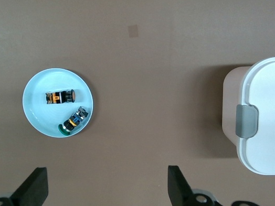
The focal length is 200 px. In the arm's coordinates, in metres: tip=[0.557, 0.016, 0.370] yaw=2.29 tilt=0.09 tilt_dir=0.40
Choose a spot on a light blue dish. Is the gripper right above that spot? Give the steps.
Light blue dish: pixel (39, 115)
Going straight down, the gripper lands at: (122, 91)
Error right in the image: about -0.226 m
Error up in the image: about -0.058 m
Image right, in the arm's axes = (cos(yaw), sin(yaw)) = (cos(2.29), sin(2.29)) = (-0.659, 0.752)
Image up, in the arm's axes = (-sin(yaw), cos(yaw)) = (-0.752, -0.659)
Move = error right * image right + error up * image up = -0.226 * (-0.659, 0.752) + (-0.058) * (-0.752, -0.659) = (0.193, -0.132) m
Target = tip + move = (0.557, 0.016) + (0.193, -0.132) = (0.750, -0.116) m
Distance to move = sqrt(0.193^2 + (-0.132)^2) = 0.234 m
Lined up (within 0.02 m)? 0.234 >= 0.02, so no
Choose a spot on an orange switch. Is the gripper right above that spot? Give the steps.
Orange switch: pixel (60, 96)
Going straight down, the gripper lands at: (122, 91)
Error right in the image: about -0.153 m
Error up in the image: about -0.003 m
Image right, in the arm's axes = (cos(yaw), sin(yaw)) = (cos(2.29), sin(2.29)) = (-0.659, 0.752)
Image up, in the arm's axes = (-sin(yaw), cos(yaw)) = (-0.752, -0.659)
Move = error right * image right + error up * image up = -0.153 * (-0.659, 0.752) + (-0.003) * (-0.752, -0.659) = (0.103, -0.113) m
Target = tip + move = (0.557, 0.016) + (0.103, -0.113) = (0.660, -0.097) m
Distance to move = sqrt(0.103^2 + (-0.113)^2) = 0.153 m
Lined up (within 0.02 m)? 0.153 >= 0.02, so no
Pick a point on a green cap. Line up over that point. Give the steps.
Green cap: pixel (73, 120)
Going straight down, the gripper lands at: (122, 91)
Error right in the image: about -0.123 m
Error up in the image: about -0.065 m
Image right, in the arm's axes = (cos(yaw), sin(yaw)) = (cos(2.29), sin(2.29)) = (-0.659, 0.752)
Image up, in the arm's axes = (-sin(yaw), cos(yaw)) = (-0.752, -0.659)
Move = error right * image right + error up * image up = -0.123 * (-0.659, 0.752) + (-0.065) * (-0.752, -0.659) = (0.130, -0.050) m
Target = tip + move = (0.557, 0.016) + (0.130, -0.050) = (0.687, -0.034) m
Distance to move = sqrt(0.130^2 + (-0.050)^2) = 0.139 m
Lined up already (within 0.02 m)? 0.139 >= 0.02, so no
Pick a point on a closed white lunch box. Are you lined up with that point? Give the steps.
Closed white lunch box: pixel (267, 122)
Going straight down, the gripper lands at: (122, 91)
Error right in the image: about 0.280 m
Error up in the image: about -0.040 m
Image right, in the arm's axes = (cos(yaw), sin(yaw)) = (cos(2.29), sin(2.29)) = (-0.659, 0.752)
Image up, in the arm's axes = (-sin(yaw), cos(yaw)) = (-0.752, -0.659)
Move = error right * image right + error up * image up = 0.280 * (-0.659, 0.752) + (-0.040) * (-0.752, -0.659) = (-0.154, 0.237) m
Target = tip + move = (0.557, 0.016) + (-0.154, 0.237) = (0.403, 0.253) m
Distance to move = sqrt((-0.154)^2 + 0.237^2) = 0.283 m
Lined up (within 0.02 m)? 0.283 >= 0.02, so no
